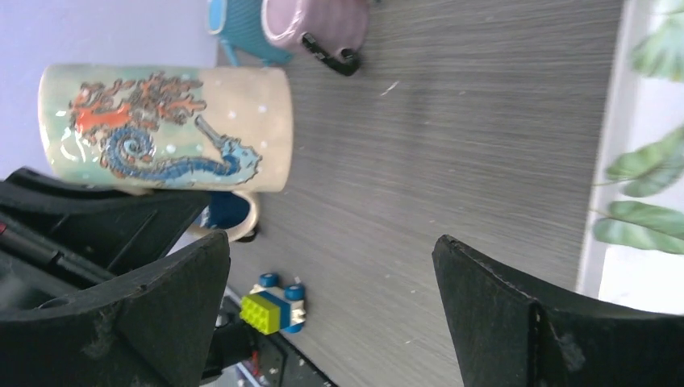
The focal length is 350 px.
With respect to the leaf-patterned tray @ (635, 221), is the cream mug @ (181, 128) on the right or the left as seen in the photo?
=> Left.
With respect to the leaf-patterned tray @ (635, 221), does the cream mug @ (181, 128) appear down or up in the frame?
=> Up.
